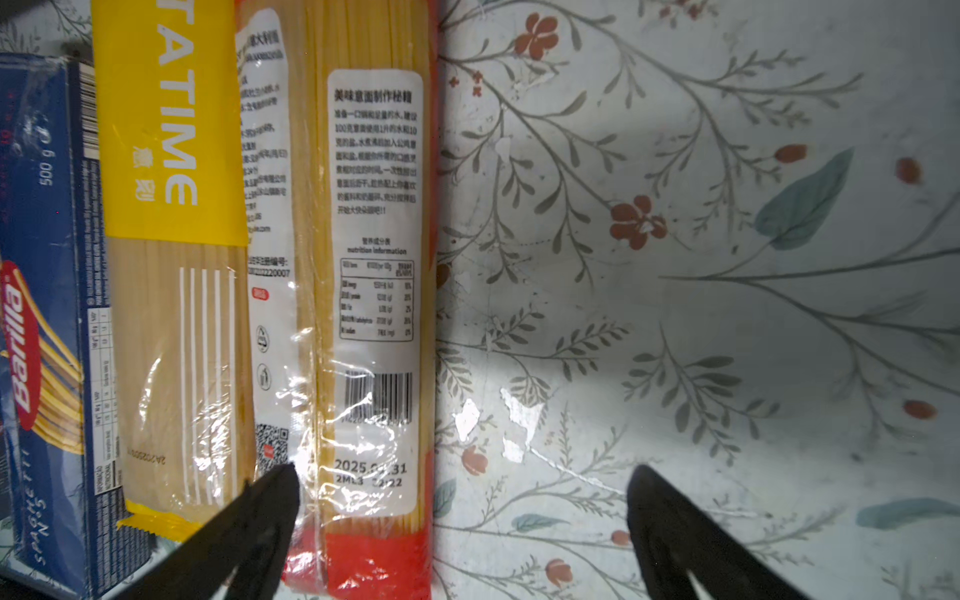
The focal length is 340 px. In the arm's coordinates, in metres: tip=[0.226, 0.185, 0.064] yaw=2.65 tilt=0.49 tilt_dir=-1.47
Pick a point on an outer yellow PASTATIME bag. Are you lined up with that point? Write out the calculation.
Outer yellow PASTATIME bag: pixel (168, 90)
Where the gripper would land: (494, 406)
Error right in the image ≈ -0.134 m
Error up in the image ≈ 0.128 m
Image right, in the arm's axes = (cos(yaw), sin(yaw)) = (cos(2.65), sin(2.65)) = (-0.882, 0.472)
Image up, in the arm's axes = (-sin(yaw), cos(yaw)) = (-0.472, -0.882)
Move = error right * image right + error up * image up = -0.134 * (-0.882, 0.472) + 0.128 * (-0.472, -0.882) = (0.058, -0.176) m
New position = tip + move = (0.226, 0.185) + (0.058, -0.176) = (0.284, 0.009) m
Distance to move = sqrt(0.058^2 + (-0.176)^2) = 0.185 m
Lined up (within 0.02 m)? 0.185 >= 0.02, so no
